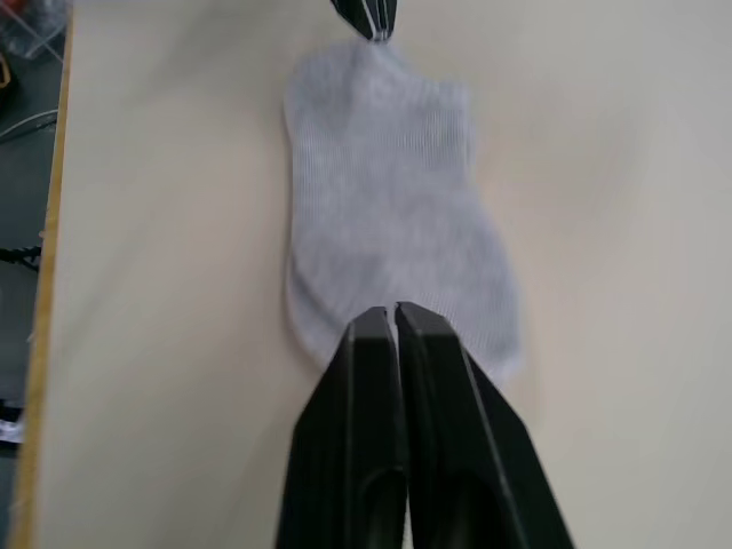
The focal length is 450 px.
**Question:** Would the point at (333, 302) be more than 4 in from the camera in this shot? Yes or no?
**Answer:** yes

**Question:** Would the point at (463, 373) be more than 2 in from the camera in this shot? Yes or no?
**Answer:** yes

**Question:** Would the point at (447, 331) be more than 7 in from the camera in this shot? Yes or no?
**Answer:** no

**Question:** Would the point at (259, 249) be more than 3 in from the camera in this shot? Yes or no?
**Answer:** yes

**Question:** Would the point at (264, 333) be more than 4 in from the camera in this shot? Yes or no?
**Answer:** yes

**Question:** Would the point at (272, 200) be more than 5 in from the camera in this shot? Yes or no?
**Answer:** yes

